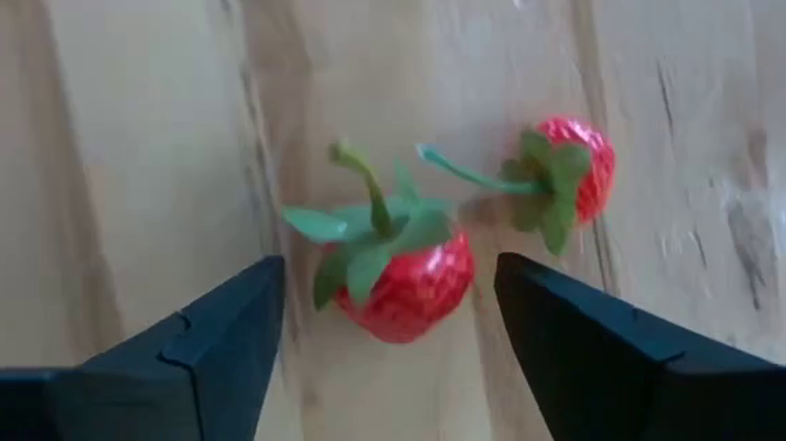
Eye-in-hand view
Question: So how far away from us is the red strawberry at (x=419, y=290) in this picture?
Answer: Roughly 8.7 centimeters.

